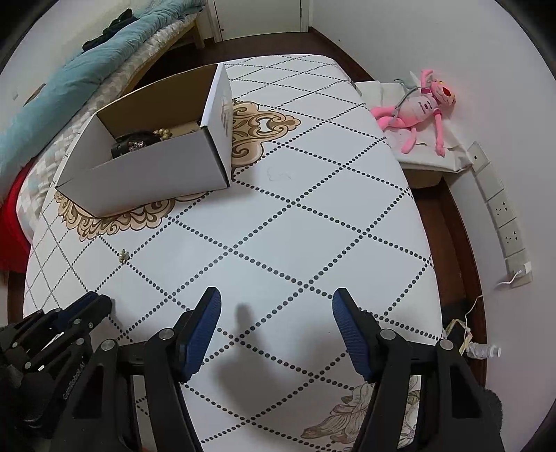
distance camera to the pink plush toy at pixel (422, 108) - 46.6 cm.
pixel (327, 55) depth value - 111.2 cm.
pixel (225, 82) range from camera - 17.0 cm.
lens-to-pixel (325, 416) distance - 11.1 cm.
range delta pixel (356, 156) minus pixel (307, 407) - 7.2 cm.
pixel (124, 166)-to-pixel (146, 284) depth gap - 2.6 cm.
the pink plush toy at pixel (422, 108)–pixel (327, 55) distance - 112.7 cm.
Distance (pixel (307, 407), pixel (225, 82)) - 29.0 cm.
